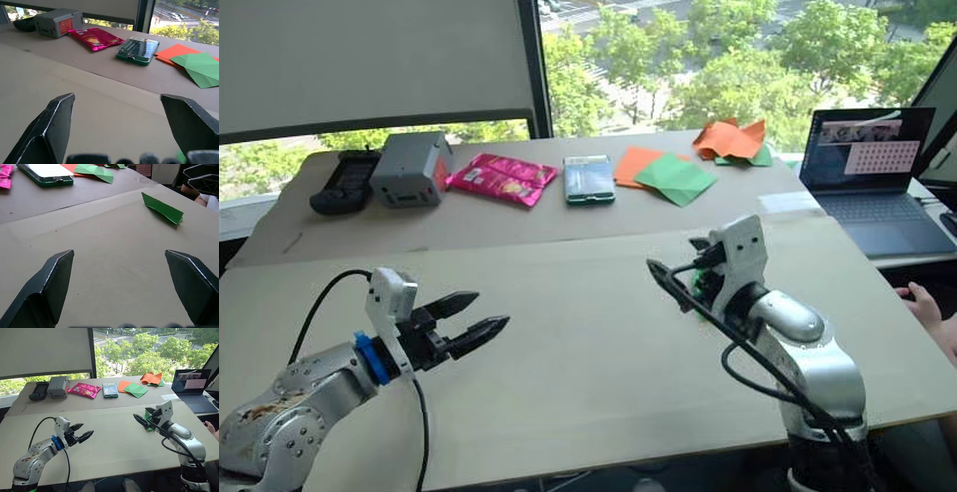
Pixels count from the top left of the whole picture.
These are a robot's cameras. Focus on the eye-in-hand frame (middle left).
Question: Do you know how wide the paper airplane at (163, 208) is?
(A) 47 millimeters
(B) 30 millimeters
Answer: B

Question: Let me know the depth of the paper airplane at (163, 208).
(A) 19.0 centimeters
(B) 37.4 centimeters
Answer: B

